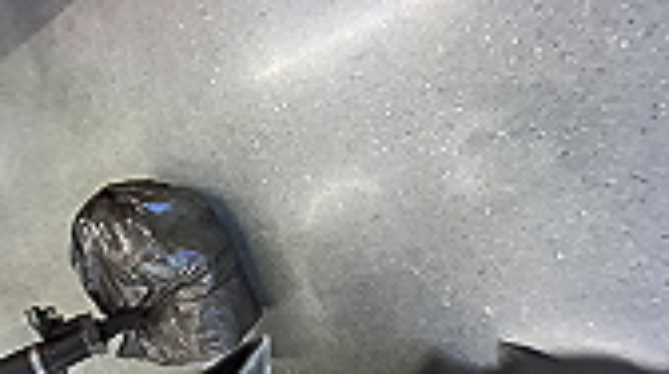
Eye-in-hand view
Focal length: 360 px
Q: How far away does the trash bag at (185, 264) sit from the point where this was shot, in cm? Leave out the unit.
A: 59.8
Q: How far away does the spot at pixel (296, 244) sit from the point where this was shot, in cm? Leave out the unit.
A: 62.6
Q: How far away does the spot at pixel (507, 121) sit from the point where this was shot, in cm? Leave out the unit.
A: 46.3
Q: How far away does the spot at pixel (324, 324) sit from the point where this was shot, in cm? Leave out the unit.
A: 62.7
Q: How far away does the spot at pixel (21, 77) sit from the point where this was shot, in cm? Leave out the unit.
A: 93.8
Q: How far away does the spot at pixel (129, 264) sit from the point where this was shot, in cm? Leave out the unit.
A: 59.0
